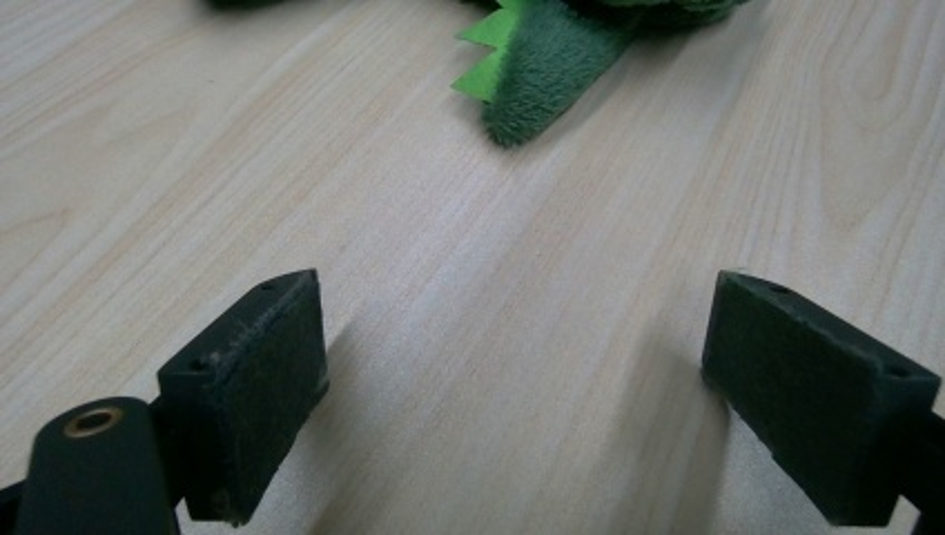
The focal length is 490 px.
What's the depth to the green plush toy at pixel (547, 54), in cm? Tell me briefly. Looks like 12.7 centimetres.
